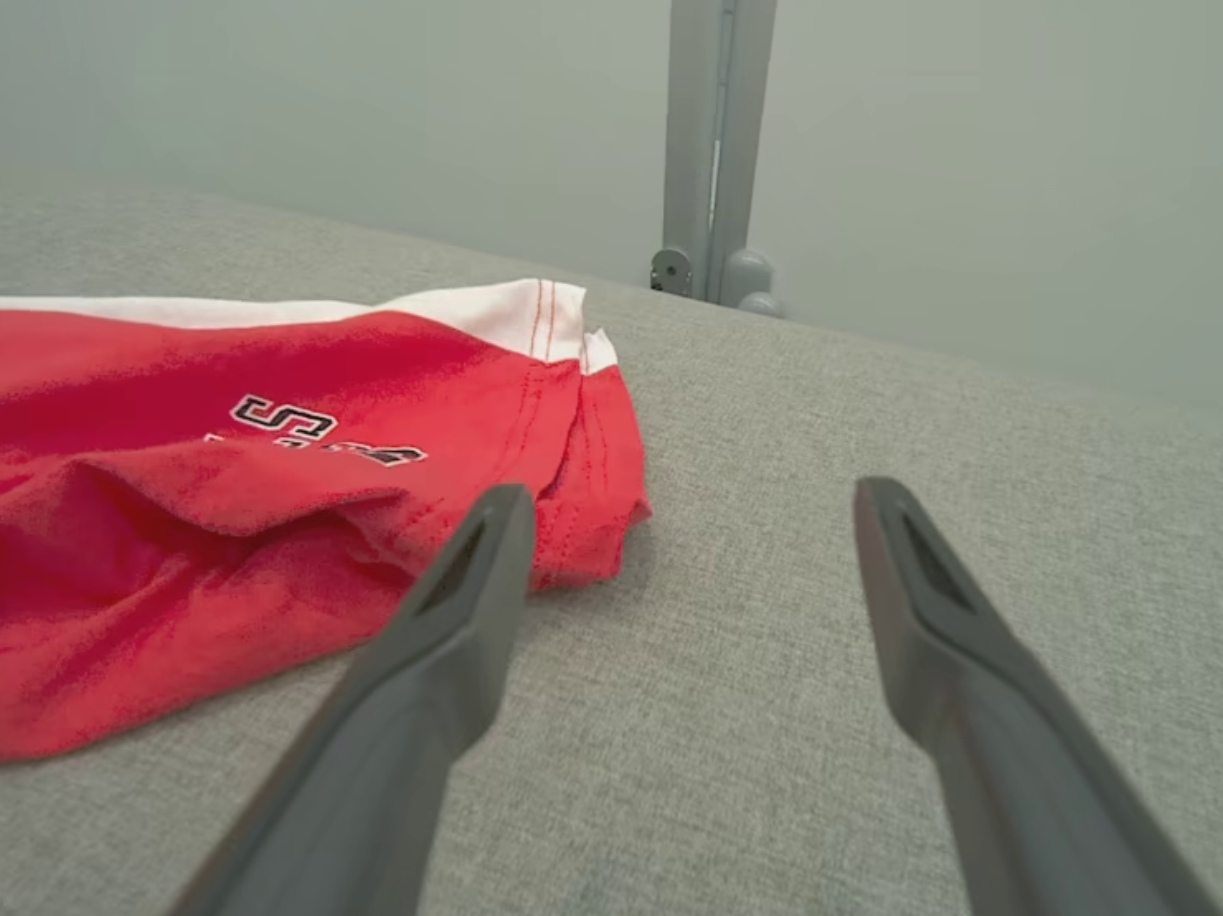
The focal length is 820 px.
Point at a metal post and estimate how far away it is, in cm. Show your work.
Location: (723, 66)
Opposite edges: (669, 73), (766, 78)
Size in the image = sqrt((766 - 669)^2 + (78 - 73)^2) = 97 px
True size: about 7.2 cm
Depth = focal length * true size / size in the image = 820 * 7.2 / 97 = 60.9 cm
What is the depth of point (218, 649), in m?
0.179
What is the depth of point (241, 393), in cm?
23.3
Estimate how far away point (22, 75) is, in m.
0.828
